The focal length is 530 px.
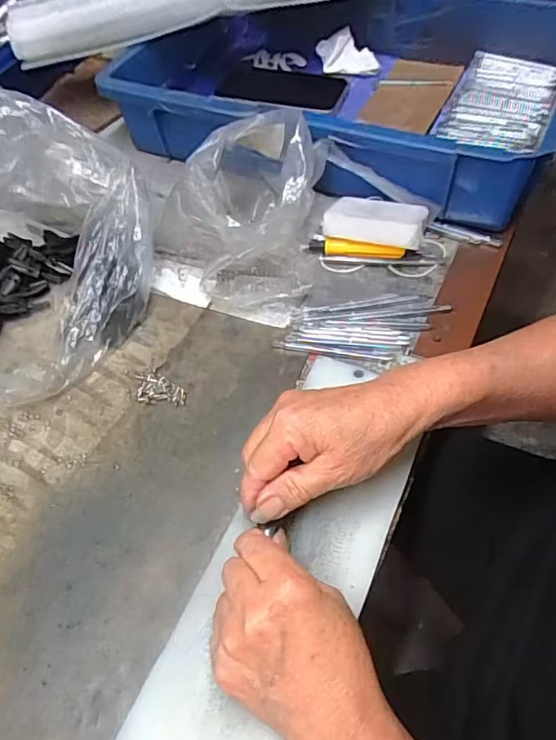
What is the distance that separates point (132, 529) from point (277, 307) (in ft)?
0.70

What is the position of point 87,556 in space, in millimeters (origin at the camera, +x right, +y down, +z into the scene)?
(-124, 122, 326)

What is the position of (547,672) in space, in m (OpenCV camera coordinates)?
(0.134, 0.152, 0.250)

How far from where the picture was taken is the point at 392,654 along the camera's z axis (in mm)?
823

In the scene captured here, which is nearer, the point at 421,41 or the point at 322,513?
the point at 322,513

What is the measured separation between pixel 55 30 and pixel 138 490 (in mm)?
462

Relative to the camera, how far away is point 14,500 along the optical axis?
1.154 feet

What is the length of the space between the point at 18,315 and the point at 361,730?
402 millimetres

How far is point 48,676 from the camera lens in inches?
11.10

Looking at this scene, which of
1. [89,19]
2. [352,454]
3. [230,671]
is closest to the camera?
[230,671]

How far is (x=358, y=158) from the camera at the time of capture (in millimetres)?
477

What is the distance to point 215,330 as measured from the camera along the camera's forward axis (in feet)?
1.44

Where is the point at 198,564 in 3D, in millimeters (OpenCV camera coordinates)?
(-51, 124, 318)

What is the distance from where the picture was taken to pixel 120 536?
334mm

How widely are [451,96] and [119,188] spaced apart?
381 millimetres

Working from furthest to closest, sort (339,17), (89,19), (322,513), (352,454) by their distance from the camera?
(339,17)
(89,19)
(322,513)
(352,454)

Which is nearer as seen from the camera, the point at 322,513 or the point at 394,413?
the point at 394,413

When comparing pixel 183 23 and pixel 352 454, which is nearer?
pixel 352 454

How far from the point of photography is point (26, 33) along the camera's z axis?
0.54 metres

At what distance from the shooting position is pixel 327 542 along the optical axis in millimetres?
317

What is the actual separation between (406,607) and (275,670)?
29.30 inches

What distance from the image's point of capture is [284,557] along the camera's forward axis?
10.32 inches

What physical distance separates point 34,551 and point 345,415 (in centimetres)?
22.2
